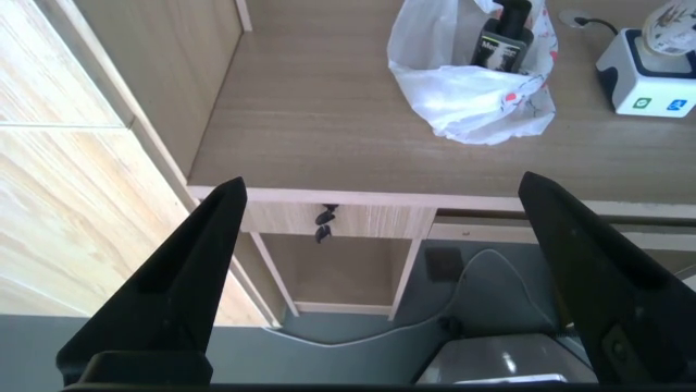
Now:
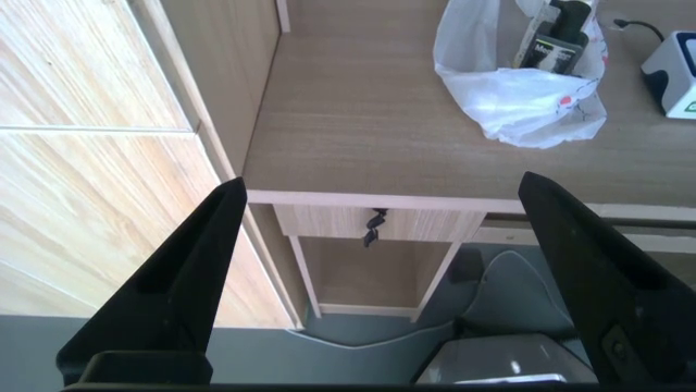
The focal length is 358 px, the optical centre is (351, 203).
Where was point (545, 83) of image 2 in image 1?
[486, 80]
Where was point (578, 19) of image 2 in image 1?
[519, 15]
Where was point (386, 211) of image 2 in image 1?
[336, 207]
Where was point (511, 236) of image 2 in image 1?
[467, 232]
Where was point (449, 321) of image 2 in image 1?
[428, 319]
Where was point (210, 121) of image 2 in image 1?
[145, 117]
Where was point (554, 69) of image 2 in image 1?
[501, 65]
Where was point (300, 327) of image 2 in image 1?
[277, 325]
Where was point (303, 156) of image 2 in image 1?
[254, 152]
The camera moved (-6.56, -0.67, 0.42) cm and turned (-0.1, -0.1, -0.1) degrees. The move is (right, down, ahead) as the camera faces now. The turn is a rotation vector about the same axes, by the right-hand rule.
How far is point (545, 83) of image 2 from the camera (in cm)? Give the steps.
In image 1: (486, 80)
Lens distortion: small
Corrected for the turn = (486, 80) rotated by (0.1, 0.1, 0.1) degrees = (487, 79)
Parallax in x = 487 − 545 = -58 px
Pixels from centre = 487 − 351 = 136 px
Depth = (focal length × move right − pixels from centre × move ahead) / parallax = (358 × (-6.56) − 136 × 0.42) / (-58) = (-2348.48 − 57.12) / (-58) = -2405.6 / (-58) = 41.5 cm
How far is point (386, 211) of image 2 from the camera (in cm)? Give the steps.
In image 1: (336, 207)
Lens distortion: small
Corrected for the turn = (336, 207) rotated by (0.1, 0.1, 0.1) degrees = (337, 206)
Parallax in x = 337 − 386 = -49 px
Pixels from centre = 337 − 351 = -14 px
Depth = (focal length × move right − pixels from centre × move ahead) / parallax = (358 × (-6.56) − (-14) × 0.42) / (-49) = (-2348.48 − (-5.88)) / (-49) = -2342.6 / (-49) = 47.8 cm
